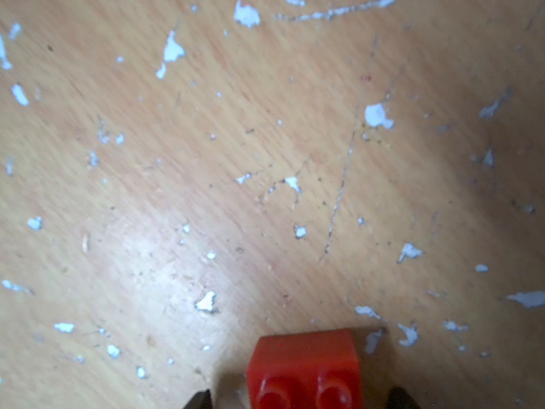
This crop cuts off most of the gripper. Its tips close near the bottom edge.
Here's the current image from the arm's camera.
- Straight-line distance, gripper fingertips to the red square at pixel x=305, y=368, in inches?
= 1.0
